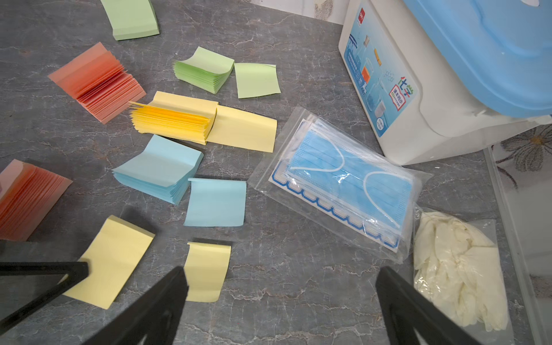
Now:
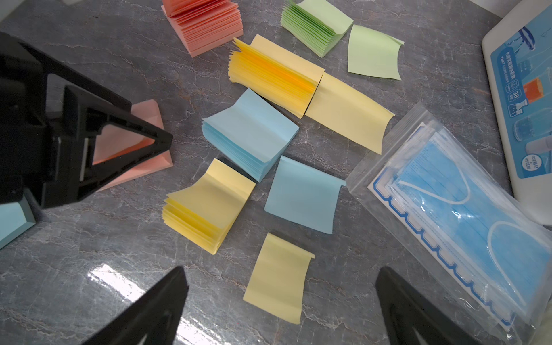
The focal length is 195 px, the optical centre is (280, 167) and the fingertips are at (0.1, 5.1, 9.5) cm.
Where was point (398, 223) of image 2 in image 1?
[297, 200]
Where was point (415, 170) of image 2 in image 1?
[301, 155]
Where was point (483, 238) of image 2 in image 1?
[360, 189]
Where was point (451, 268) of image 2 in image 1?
[345, 219]
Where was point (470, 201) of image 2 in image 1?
[345, 165]
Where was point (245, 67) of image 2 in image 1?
[146, 119]
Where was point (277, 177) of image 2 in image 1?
[192, 196]
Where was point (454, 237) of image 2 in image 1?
[339, 195]
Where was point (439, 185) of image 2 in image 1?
[320, 160]
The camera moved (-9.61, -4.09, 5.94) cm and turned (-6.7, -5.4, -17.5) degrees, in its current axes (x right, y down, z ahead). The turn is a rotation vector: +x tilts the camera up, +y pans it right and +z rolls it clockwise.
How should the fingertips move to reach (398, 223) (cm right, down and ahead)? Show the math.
Same point in image 1: (297, 200)
Lens distortion: small
Corrected for the turn = (297, 200) rotated by (6.7, 5.4, 17.5) degrees = (308, 184)
Parallax in x = 308 − 398 = -90 px
Pixels from centre = 308 − 280 = 28 px
Depth = (focal length × move right − pixels from centre × move ahead) ÷ parallax = (195 × (-9.61) − 28 × 5.94) ÷ (-90) = (-1873.95 − 166.32) ÷ (-90) = -2040.27 ÷ (-90) = 22.7 cm
Right of the camera ≈ 13.6 cm
Down from the camera ≈ 6.1 cm
From the fingertips = (right, down, depth) − fingertips = (13.6, 6.1, 22.7) − (0.1, 5.1, 9.5) = (13.5, 1.0, 13.2) cm
Between the fingers? no
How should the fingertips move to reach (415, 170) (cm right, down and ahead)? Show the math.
Same point in image 1: (301, 155)
Lens distortion: small
Corrected for the turn = (301, 155) rotated by (6.7, 5.4, 17.5) degrees = (326, 142)
Parallax in x = 326 − 415 = -89 px
Pixels from centre = 326 − 280 = 46 px
Depth = (focal length × move right − pixels from centre × move ahead) ÷ parallax = (195 × (-9.61) − 46 × 5.94) ÷ (-89) = (-1873.95 − 273.24) ÷ (-89) = -2147.19 ÷ (-89) = 24.1 cm
Right of the camera = (x − centre x) × depth ÷ focal length = (415 − 280) × 24.1 ÷ 195 = 16.7 cm
Down from the camera = (y − centre y) × depth ÷ focal length = (170 − 167) × 24.1 ÷ 195 = 0.4 cm
From the fingertips = (right, down, depth) − fingertips = (16.7, 0.4, 24.1) − (0.1, 5.1, 9.5) = (16.6, -4.7, 14.6) cm
Between the fingers? no
